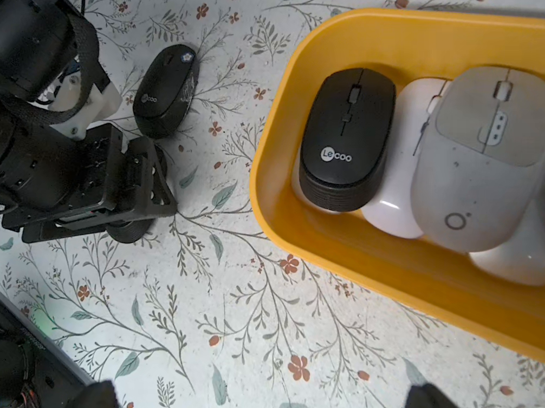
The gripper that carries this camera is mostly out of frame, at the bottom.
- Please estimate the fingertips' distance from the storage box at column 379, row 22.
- Distance is 23.8 centimeters.
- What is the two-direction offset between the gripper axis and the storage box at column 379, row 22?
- Move 7.8 centimeters to the right and 7.5 centimeters up.
